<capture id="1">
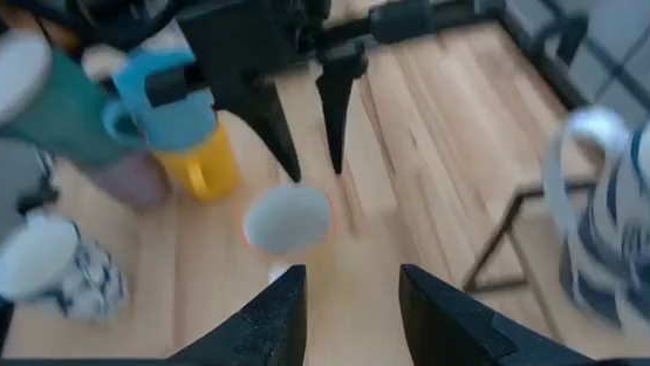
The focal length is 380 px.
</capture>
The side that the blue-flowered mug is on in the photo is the right.
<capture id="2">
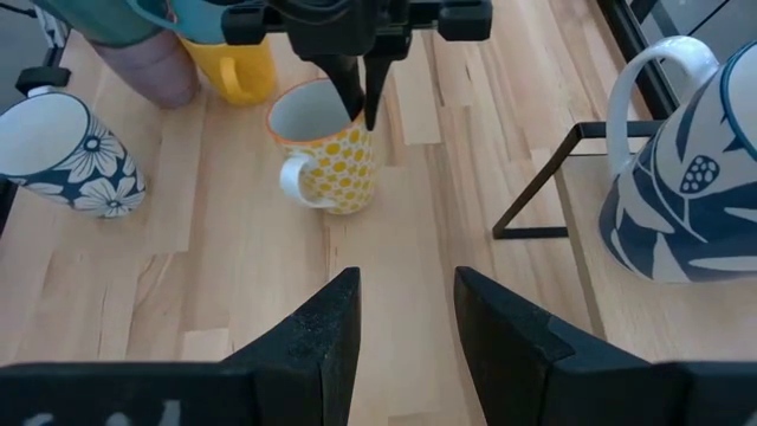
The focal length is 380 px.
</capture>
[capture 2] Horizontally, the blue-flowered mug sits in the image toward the left.
